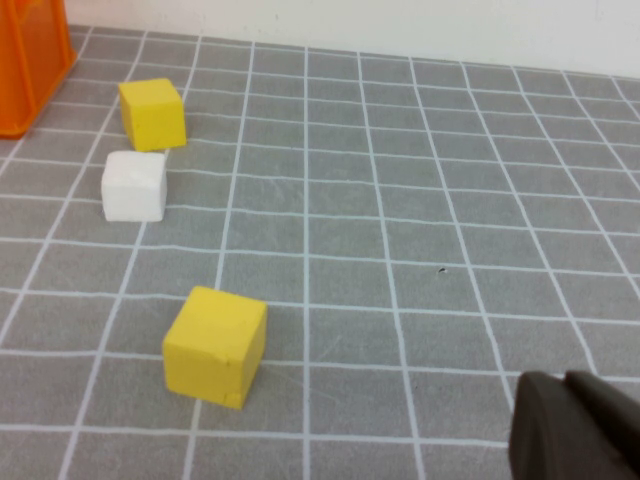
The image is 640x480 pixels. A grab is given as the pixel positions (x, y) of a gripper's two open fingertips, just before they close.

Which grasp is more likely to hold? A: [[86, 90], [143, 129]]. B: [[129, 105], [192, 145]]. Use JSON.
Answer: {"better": "B", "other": "finger_hits_object"}

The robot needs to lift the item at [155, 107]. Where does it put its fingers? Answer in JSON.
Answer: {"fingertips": [[110, 132], [192, 121]]}

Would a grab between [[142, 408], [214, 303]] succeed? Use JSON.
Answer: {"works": true}

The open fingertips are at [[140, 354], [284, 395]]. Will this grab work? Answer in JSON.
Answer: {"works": true}

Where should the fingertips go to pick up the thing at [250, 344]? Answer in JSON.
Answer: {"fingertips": [[158, 345], [279, 377]]}

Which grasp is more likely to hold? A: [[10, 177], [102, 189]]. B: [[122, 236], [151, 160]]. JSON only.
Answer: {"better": "B", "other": "finger_hits_object"}

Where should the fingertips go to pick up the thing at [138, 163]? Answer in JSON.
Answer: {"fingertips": [[90, 192], [184, 198]]}

